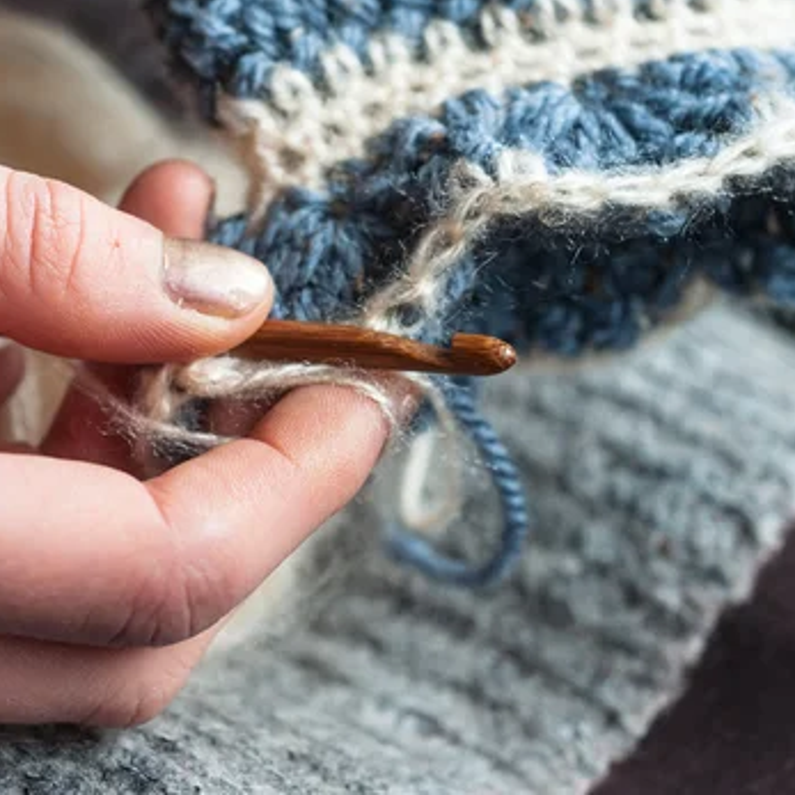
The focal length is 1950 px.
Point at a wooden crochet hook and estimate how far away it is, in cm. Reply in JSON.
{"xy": [255, 347], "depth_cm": 23.2}
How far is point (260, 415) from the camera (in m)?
0.24
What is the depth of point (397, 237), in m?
0.24
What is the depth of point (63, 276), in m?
0.22
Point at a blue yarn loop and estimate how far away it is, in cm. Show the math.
Location: (500, 486)
Opposite edges: (461, 585), (475, 383)
Size in the image = sqrt((475 - 461)^2 + (585 - 383)^2) = 202 px
Actual size ≈ 2.8 cm
Depth = focal length * actual size / size in the image = 1950 * 2.8 / 202 = 27.0 cm
